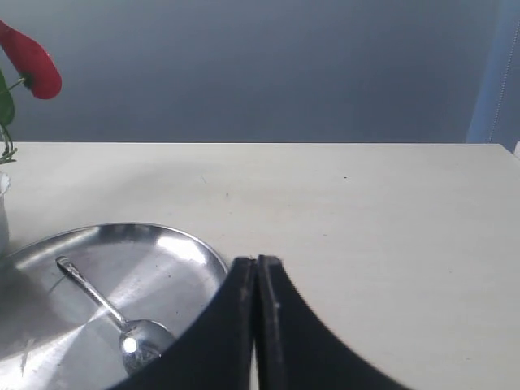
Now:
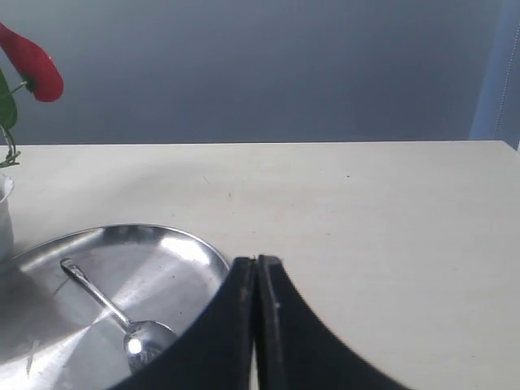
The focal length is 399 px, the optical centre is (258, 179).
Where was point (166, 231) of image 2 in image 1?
[163, 231]
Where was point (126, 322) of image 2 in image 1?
[121, 321]
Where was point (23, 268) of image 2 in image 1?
[18, 266]
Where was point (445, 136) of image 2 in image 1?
[443, 138]
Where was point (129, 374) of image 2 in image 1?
[125, 374]
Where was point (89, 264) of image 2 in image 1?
[85, 262]
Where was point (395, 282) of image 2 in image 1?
[392, 283]
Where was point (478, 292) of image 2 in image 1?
[474, 294]
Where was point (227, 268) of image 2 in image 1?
[224, 268]
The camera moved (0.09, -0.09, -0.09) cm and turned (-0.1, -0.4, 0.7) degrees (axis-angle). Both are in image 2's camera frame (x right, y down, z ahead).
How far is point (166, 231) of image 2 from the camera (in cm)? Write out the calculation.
Same point in image 1: (163, 231)
Lens distortion: small
With the camera's turn undone = (163, 231) rotated by (0.1, 0.4, -0.7) degrees = (167, 231)
Disparity in x = 167 - 166 = 1 px, too small to triangulate
Depth by eye ≈ 44.9 cm
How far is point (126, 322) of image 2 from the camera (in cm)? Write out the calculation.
Same point in image 1: (121, 321)
Lens distortion: small
With the camera's turn undone = (121, 321) rotated by (0.1, 0.4, -0.7) degrees = (126, 322)
Disparity in x = 126 - 126 = 0 px, too small to triangulate
Depth by eye ≈ 35.5 cm
